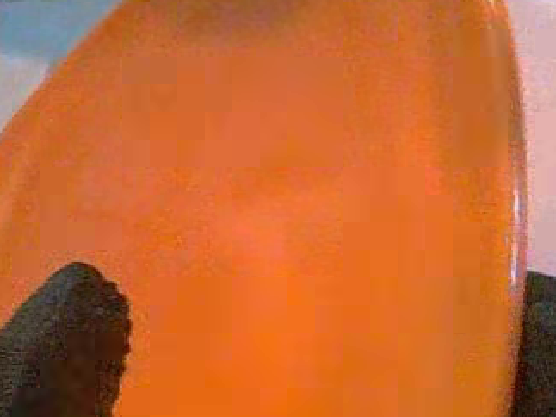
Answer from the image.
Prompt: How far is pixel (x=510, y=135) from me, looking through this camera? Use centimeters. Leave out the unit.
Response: 8.9

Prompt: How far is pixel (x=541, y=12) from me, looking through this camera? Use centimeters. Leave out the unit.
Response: 11.8

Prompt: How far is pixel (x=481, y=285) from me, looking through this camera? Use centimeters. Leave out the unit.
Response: 8.8

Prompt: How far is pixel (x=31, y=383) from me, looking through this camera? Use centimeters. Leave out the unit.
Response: 7.1

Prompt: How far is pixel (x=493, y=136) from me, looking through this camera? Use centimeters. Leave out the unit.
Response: 9.2

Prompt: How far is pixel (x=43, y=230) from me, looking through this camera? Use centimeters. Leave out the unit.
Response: 22.2

